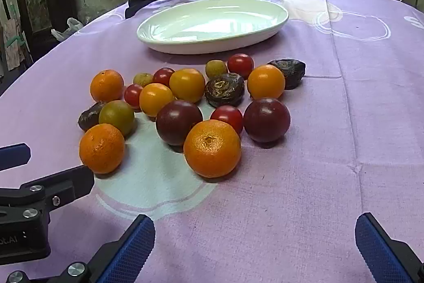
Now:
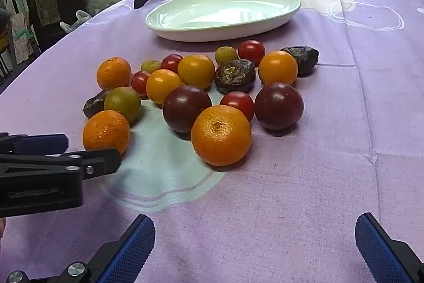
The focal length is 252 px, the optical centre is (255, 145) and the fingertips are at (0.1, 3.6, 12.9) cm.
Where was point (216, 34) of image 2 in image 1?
[206, 46]
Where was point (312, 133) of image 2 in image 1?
[298, 145]
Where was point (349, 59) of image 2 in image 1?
[335, 70]
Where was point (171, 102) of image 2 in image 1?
[163, 116]
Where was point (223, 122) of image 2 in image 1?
[214, 137]
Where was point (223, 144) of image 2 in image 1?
[214, 157]
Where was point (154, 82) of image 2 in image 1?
[147, 96]
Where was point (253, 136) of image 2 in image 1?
[242, 148]
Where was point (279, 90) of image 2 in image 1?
[266, 104]
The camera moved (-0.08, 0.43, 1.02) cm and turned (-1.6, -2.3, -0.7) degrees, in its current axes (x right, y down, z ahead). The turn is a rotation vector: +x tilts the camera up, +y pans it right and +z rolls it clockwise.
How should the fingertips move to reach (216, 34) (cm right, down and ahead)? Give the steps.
Same point in image 1: (206, 46)
Lens distortion: too large to triangulate
Estimated depth ≈ 28.8 cm
Right of the camera ≈ -4.9 cm
Down from the camera ≈ -13.8 cm
From the fingertips = (right, down, depth) − fingertips = (-4.9, -13.8, 28.8) − (0.1, 3.6, 12.9) = (-5.0, -17.4, 15.9) cm
Is that point where the fingertips would close? no
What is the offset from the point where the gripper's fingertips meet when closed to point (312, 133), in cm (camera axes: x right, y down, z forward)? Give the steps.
Same point in image 1: (298, 145)
Lens distortion: small
Corrected for the turn = (298, 145) rotated by (1.6, 2.3, 0.7) degrees = (309, 139)
Shift in y = 139 − 133 = 6 px, too small to triangulate
Estimated depth ≈ 20.0 cm
Right of the camera = (x − centre x) × depth ÷ focal length = (312 − 255) × 20.0 ÷ 252 = 4.5 cm
Down from the camera = (y − centre y) × depth ÷ focal length = (133 − 145) × 20.0 ÷ 252 = -1.0 cm
From the fingertips = (right, down, depth) − fingertips = (4.5, -1.0, 20.0) − (0.1, 3.6, 12.9) = (4.4, -4.6, 7.1) cm
Is that point where the fingertips would close? no
